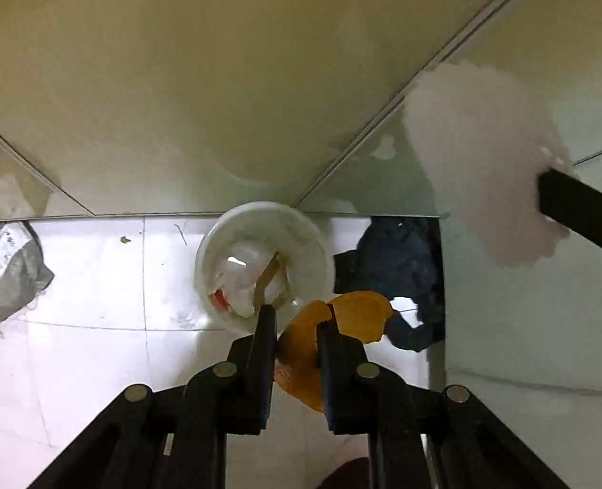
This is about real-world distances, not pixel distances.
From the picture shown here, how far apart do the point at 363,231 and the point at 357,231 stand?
0.012 m

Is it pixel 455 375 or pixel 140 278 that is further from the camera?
pixel 455 375

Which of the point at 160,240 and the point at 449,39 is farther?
the point at 160,240

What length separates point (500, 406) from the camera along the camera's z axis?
371mm

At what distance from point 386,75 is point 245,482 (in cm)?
63.5

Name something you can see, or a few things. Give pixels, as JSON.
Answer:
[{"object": "white bin", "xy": [266, 265]}, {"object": "orange peel", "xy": [359, 317]}]

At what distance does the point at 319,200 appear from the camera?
0.481 meters

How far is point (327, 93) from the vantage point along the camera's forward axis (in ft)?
0.718

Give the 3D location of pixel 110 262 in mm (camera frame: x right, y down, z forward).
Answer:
(-338, 33, 442)

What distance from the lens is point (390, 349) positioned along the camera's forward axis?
550 mm

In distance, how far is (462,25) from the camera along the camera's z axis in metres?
0.129

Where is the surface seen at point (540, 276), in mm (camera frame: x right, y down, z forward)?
(369, 51, 339)

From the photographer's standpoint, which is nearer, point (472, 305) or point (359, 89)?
point (359, 89)

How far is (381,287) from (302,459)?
1.239 feet

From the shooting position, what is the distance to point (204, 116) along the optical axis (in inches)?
9.27

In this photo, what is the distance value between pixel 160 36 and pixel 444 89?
22.0 cm

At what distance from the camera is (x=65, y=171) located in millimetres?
277

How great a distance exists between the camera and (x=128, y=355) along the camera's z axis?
41.7cm
